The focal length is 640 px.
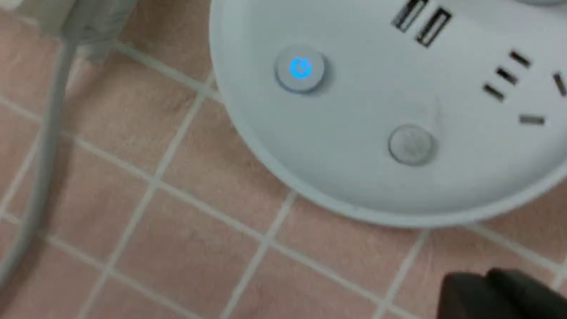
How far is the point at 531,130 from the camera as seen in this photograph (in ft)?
0.666

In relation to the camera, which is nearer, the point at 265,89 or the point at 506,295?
the point at 506,295

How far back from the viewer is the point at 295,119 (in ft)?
0.671

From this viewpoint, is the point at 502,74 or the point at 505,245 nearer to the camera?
the point at 502,74

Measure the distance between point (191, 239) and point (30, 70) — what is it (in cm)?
8.7

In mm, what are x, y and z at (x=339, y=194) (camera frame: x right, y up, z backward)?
(18, -11, -207)

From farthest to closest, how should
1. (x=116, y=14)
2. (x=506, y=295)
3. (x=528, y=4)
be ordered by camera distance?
(x=116, y=14) > (x=528, y=4) > (x=506, y=295)

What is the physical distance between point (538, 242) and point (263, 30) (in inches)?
4.79

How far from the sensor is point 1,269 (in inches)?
9.26

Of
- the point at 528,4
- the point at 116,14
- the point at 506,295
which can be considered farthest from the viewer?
the point at 116,14

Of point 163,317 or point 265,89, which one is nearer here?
point 265,89

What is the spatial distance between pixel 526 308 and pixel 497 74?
4.37 inches

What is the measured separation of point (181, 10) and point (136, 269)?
0.097 meters

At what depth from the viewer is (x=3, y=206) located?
0.777 ft

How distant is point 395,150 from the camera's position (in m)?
0.202

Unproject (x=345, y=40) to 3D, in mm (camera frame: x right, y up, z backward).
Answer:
(19, 37, -203)

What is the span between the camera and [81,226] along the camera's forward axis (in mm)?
236

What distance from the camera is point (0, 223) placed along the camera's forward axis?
237 mm

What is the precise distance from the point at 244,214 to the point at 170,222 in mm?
28

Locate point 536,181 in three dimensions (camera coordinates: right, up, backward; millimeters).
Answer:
(78, -7, -207)

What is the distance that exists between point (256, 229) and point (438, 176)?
68mm

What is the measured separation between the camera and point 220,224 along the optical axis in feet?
0.771

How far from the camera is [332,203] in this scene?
208 millimetres
